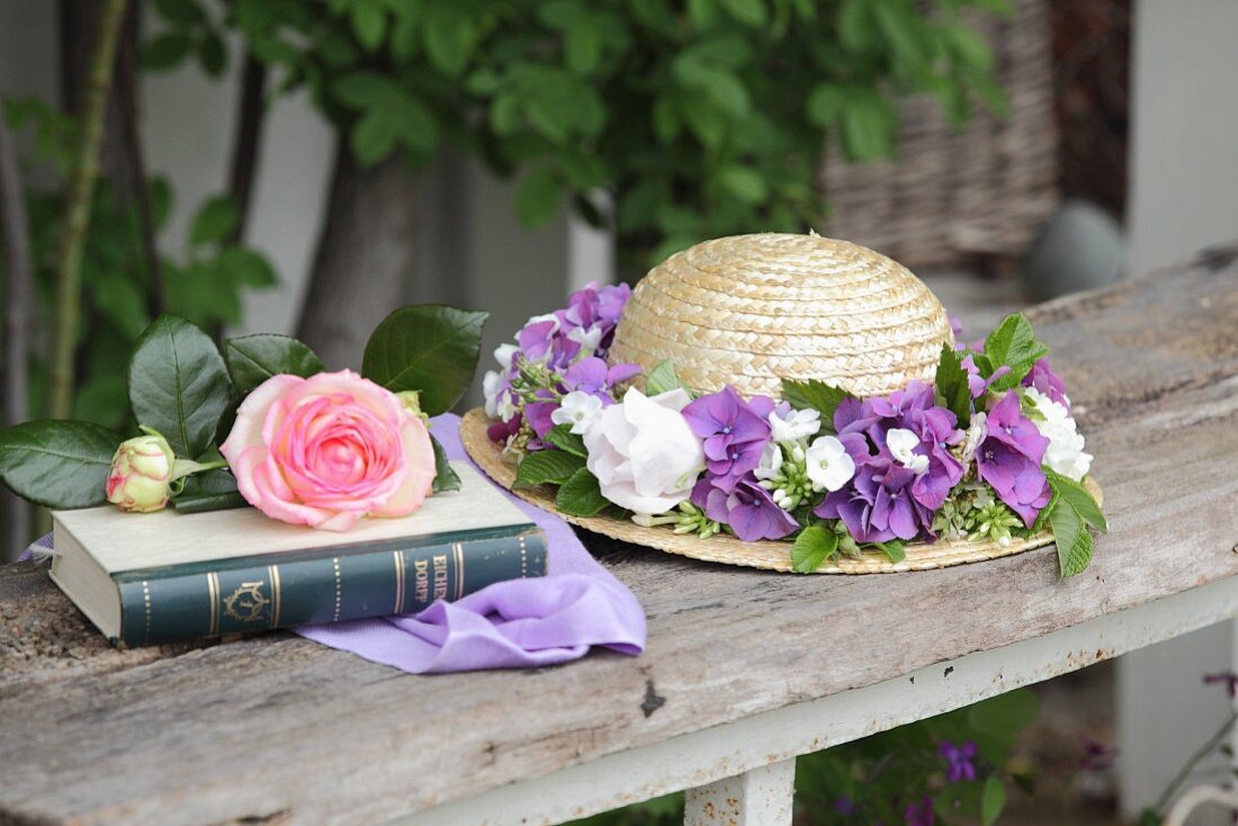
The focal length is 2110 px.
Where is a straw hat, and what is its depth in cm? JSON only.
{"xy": [763, 347], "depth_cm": 109.4}
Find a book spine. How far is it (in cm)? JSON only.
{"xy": [319, 590], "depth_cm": 98.1}
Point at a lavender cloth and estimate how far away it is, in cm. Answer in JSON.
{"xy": [499, 612], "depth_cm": 99.6}
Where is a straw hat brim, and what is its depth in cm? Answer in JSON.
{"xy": [733, 546], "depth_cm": 108.0}
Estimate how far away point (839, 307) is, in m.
1.101
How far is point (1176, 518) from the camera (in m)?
1.149
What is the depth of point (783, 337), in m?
1.094
